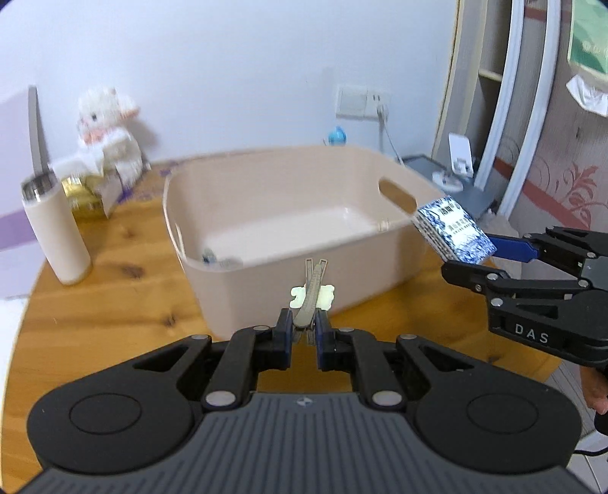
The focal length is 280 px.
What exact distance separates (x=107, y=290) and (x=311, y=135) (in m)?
0.624

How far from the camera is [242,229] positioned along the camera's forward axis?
40.7cm

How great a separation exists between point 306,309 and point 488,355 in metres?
0.261

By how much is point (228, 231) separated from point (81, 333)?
0.250 m

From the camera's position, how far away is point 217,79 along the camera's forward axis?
0.553m

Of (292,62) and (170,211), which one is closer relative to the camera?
(170,211)

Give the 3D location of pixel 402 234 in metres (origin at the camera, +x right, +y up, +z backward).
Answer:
(0.092, 0.013, -0.258)

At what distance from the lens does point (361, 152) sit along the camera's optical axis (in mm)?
412

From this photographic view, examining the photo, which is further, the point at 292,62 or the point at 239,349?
the point at 292,62

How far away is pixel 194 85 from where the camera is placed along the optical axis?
0.542 m

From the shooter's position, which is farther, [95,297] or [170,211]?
[95,297]

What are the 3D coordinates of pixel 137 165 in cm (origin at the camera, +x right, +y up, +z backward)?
(-37.1, 18.2, -53.3)

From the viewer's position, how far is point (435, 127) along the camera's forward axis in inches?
33.09

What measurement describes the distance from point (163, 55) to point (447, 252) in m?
0.663

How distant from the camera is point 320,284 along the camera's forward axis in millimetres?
172

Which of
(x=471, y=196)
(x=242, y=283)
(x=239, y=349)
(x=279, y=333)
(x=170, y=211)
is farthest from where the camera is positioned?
(x=471, y=196)

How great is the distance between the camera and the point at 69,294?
0.287 metres

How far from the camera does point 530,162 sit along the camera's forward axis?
0.556 meters

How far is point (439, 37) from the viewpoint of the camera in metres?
0.622

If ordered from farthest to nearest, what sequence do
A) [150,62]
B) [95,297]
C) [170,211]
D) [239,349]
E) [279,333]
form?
[150,62]
[95,297]
[170,211]
[279,333]
[239,349]

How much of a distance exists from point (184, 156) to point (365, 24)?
1.925 feet

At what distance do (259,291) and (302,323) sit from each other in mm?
81

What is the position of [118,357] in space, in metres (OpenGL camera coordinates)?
(-0.197, -0.116, -0.237)
